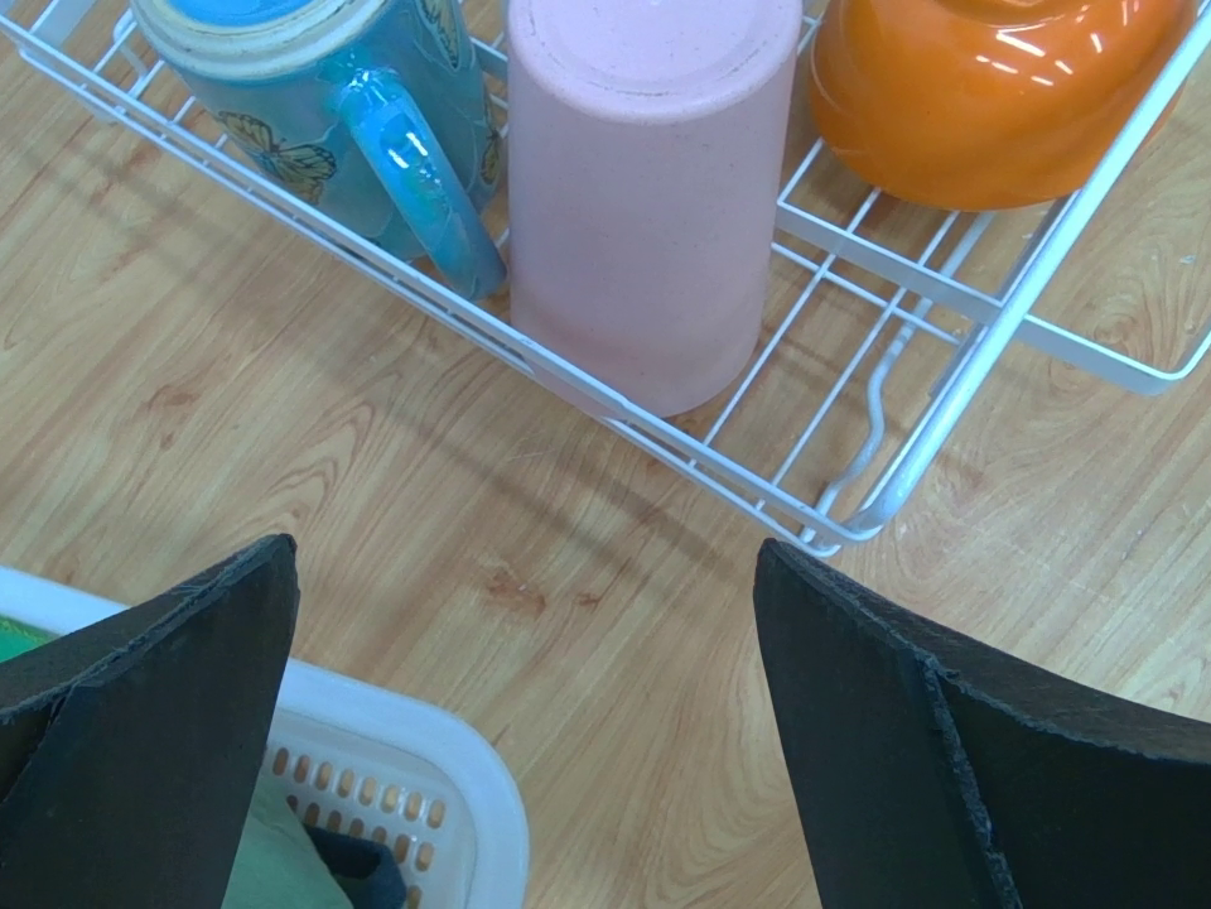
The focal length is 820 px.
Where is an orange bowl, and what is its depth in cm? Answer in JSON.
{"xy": [974, 92], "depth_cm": 24.2}
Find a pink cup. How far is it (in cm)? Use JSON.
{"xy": [649, 83], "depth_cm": 16.4}
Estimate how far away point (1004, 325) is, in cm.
17.7
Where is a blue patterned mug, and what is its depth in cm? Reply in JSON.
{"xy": [341, 90], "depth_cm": 21.8}
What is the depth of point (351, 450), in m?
0.354
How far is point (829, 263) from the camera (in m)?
0.326
